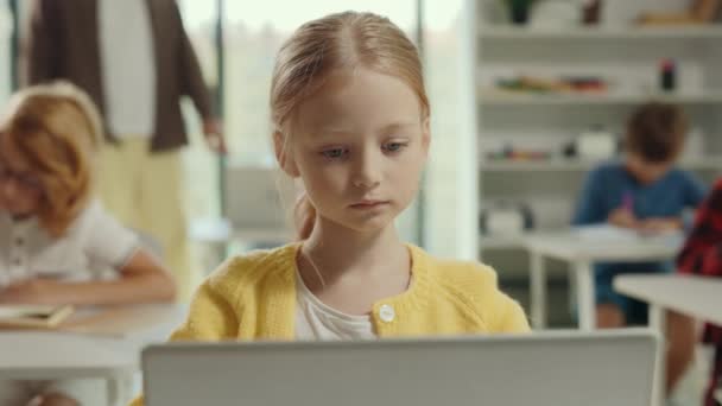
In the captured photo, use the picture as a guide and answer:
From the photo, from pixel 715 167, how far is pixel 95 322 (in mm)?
4394

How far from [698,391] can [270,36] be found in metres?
3.37

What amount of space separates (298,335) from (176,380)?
1.11 feet

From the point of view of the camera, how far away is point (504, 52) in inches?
203

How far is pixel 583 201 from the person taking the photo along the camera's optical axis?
371 centimetres

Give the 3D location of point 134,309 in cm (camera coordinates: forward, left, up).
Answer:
(167, 45, -21)

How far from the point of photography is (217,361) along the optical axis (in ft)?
1.78

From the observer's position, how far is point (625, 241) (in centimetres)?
309

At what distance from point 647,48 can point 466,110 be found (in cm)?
119

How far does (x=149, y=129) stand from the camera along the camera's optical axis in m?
3.78

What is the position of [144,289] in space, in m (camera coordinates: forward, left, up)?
(1.76, 0.45, -0.18)

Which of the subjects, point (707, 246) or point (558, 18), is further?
point (558, 18)

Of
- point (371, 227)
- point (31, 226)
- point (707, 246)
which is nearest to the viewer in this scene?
point (371, 227)

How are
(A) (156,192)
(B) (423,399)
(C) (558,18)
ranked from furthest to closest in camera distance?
(C) (558,18) → (A) (156,192) → (B) (423,399)

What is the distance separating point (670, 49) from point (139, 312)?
14.6 ft

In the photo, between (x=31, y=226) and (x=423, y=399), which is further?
(x=31, y=226)

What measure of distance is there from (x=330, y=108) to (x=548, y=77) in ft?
14.8

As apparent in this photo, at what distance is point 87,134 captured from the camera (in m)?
1.90

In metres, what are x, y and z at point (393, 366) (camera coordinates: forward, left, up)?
(0.55, -0.02, -0.11)

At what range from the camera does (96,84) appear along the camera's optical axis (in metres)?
3.73

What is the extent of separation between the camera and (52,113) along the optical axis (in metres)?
1.81

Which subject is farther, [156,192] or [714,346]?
[156,192]

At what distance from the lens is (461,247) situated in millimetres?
5441
